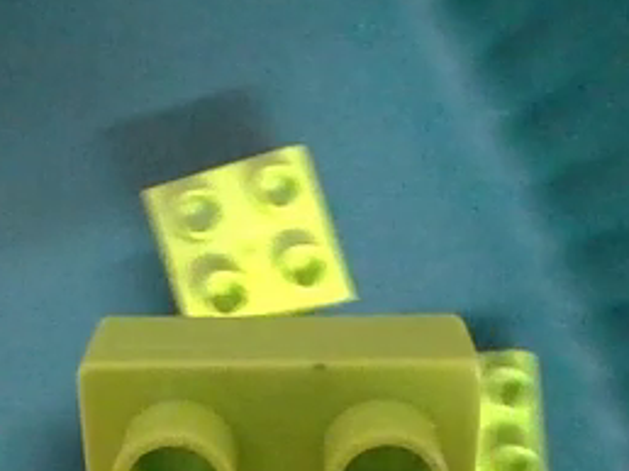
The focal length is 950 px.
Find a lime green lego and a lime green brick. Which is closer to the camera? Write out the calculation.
Lime green lego: pixel (247, 242), depth ≈ 18.1 cm
Lime green brick: pixel (281, 462), depth ≈ 7.6 cm
Compare the depths: 7.6 < 18.1
Closer: lime green brick
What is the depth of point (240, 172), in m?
0.182
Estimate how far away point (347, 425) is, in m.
0.073
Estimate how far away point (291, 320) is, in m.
0.082
